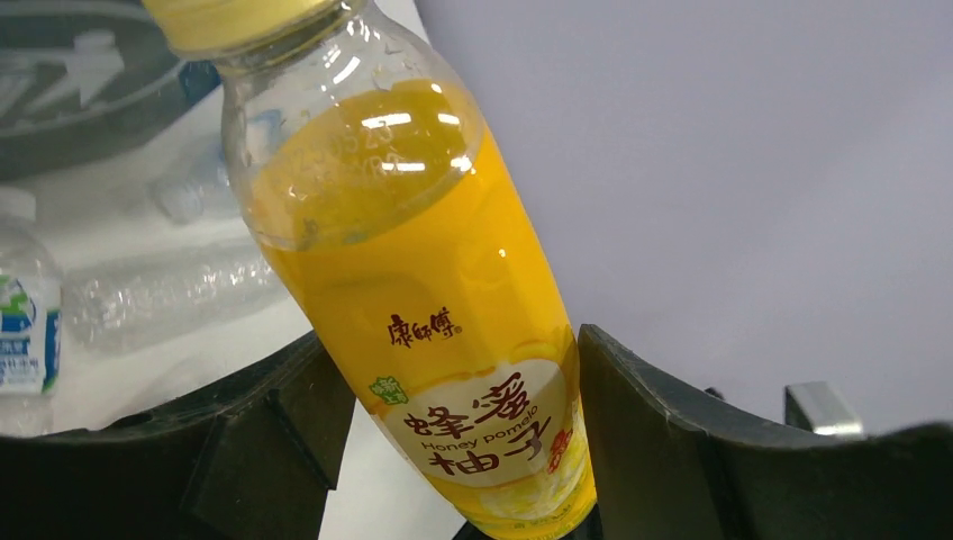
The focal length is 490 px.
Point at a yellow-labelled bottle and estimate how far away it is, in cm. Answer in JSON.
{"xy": [388, 222], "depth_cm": 8.5}
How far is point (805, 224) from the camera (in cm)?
64.3
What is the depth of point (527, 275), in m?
0.10
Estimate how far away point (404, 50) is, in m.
0.09
